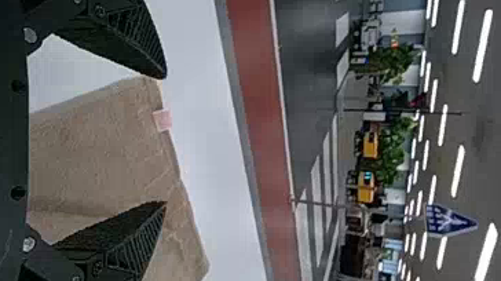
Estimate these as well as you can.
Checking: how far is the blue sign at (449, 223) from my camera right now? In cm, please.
303 cm.
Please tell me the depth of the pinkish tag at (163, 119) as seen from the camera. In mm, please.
367 mm.
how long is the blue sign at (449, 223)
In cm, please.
47 cm.
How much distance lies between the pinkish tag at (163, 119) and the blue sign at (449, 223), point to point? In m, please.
3.38 m.
